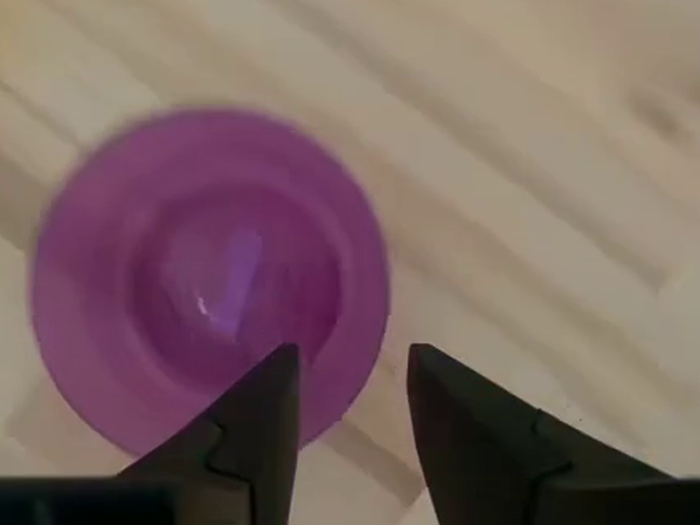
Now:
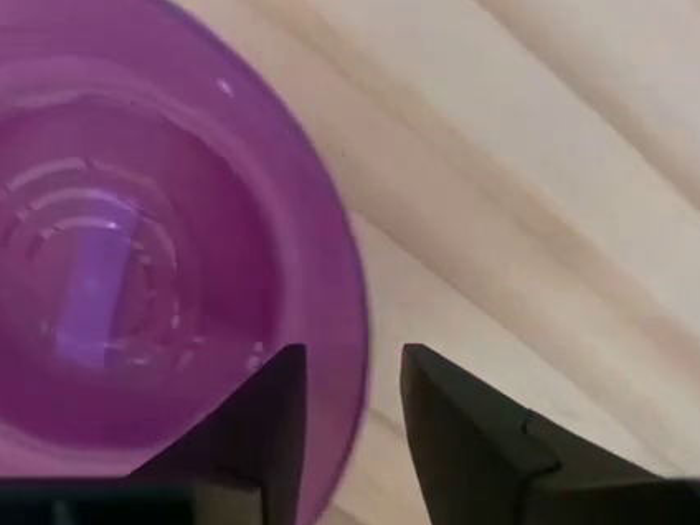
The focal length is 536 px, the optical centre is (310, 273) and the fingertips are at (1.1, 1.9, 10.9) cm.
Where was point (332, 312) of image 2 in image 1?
[368, 304]
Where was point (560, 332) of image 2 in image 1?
[498, 304]
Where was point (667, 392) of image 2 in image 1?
[573, 345]
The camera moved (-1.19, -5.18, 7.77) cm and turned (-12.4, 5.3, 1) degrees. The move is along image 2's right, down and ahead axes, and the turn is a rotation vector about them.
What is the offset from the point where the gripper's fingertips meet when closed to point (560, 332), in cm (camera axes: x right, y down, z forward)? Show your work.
Match in image 1: (498, 304)
Lens distortion: small
With the camera's turn undone = (498, 304) rotated by (12.4, -5.3, -1) degrees = (445, 185)
Parallax in y = 185 - 332 = -147 px
Pixels from centre = 185 - 273 = -88 px
Depth = (focal length × move down - pixels from centre × move ahead) / parallax = (536 × (-5.18) - (-88) × 7.77) / (-147) = (-2776.48 - (-683.76)) / (-147) = -2092.72 / (-147) = 14.2 cm
Right of the camera = (x - centre x) × depth / focal length = (560 - 310) × 14.2 / 536 = 6.6 cm
Down from the camera = (y - centre y) × depth / focal length = (332 - 273) × 14.2 / 536 = 1.6 cm
From the fingertips = (right, down, depth) - fingertips = (6.6, 1.6, 14.2) - (1.1, 1.9, 10.9) = (5.5, -0.3, 3.3) cm
Would the fingertips close on that exact spot? no
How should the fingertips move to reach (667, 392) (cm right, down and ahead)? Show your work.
Match in image 1: (573, 345)
Lens distortion: small
With the camera's turn undone = (573, 345) rotated by (12.4, -5.3, -1) degrees = (513, 224)
Parallax in y = 224 - 392 = -168 px
Pixels from centre = 224 - 273 = -49 px
Depth = (focal length × move down - pixels from centre × move ahead) / parallax = (536 × (-5.18) - (-49) × 7.77) / (-168) = (-2776.48 - (-380.73)) / (-168) = -2395.75 / (-168) = 14.3 cm
Right of the camera ≈ 9.7 cm
Down from the camera ≈ 3.2 cm
From the fingertips = (right, down, depth) - fingertips = (9.7, 3.2, 14.3) - (1.1, 1.9, 10.9) = (8.6, 1.3, 3.4) cm
Would the fingertips close on that exact spot? no
